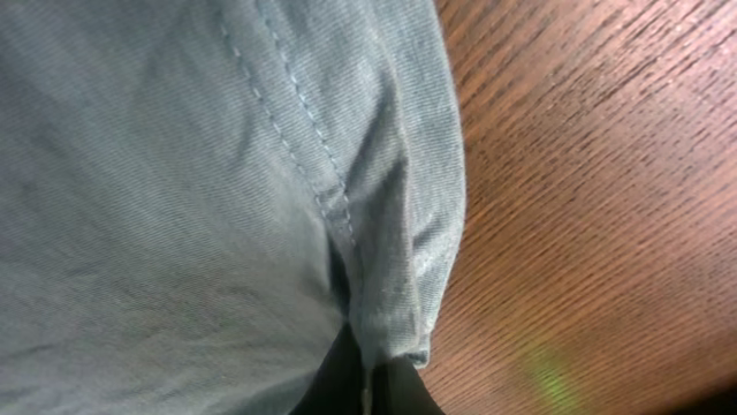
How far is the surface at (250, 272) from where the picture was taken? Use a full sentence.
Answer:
The distance between the lens and the surface at (250, 272) is 8.2 centimeters.
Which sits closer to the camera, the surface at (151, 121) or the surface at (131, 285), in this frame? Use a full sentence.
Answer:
Depth-wise, of the surface at (151, 121) and the surface at (131, 285), the nearer is the surface at (151, 121).
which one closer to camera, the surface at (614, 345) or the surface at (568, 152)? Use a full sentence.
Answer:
Comparing how far the surface at (614, 345) and the surface at (568, 152) are from the camera, the nearer is the surface at (568, 152).
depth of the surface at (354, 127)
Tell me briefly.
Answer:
The surface at (354, 127) is at a depth of 6.4 centimeters.
